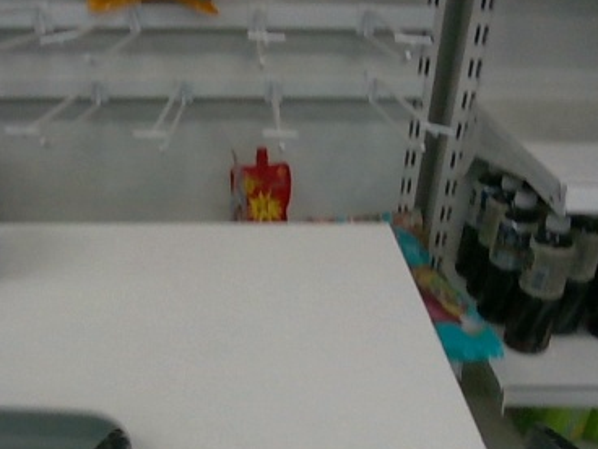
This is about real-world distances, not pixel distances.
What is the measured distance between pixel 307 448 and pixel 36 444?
15.4 cm

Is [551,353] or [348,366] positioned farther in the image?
[551,353]

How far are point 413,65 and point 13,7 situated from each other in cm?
57.8

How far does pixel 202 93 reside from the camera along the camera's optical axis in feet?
3.248

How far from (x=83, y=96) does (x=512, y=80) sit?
65.2 centimetres

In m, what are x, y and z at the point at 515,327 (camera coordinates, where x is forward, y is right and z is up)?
(0.946, 0.312, -0.151)

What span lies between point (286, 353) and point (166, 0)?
640mm

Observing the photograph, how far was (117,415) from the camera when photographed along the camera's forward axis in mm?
375

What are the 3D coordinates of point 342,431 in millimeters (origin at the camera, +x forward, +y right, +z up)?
(378, 26, -124)

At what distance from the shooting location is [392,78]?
1.024m

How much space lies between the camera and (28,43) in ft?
3.067

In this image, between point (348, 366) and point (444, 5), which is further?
point (444, 5)

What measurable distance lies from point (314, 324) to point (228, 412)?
0.364ft

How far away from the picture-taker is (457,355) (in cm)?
82.6

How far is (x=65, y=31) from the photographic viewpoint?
931mm

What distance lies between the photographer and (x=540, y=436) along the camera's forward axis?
0.313ft

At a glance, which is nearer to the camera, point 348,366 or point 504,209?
point 348,366

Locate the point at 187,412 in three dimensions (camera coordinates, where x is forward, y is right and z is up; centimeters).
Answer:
(38.2, -6.8, -11.4)

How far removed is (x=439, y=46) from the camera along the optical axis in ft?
3.365

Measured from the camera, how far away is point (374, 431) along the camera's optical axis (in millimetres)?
380

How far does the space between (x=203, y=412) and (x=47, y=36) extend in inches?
28.49
